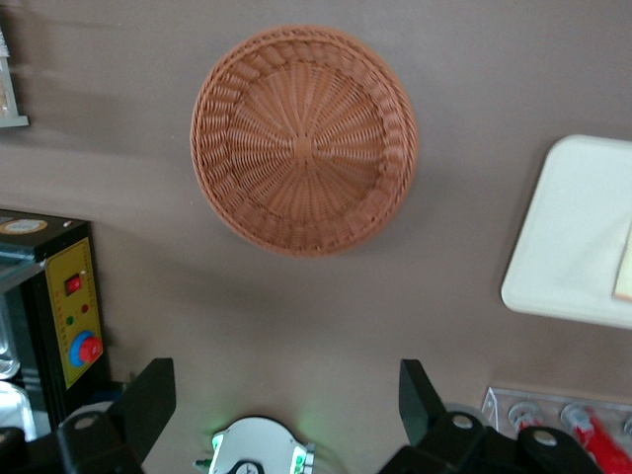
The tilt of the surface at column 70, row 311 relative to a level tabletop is 89 deg.
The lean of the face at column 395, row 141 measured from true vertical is 29 deg.
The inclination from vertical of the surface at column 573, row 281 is 90 deg.
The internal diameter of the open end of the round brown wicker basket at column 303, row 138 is 27.3cm.
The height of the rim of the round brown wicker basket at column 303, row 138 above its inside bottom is 4.5cm.
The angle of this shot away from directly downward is 21 deg.
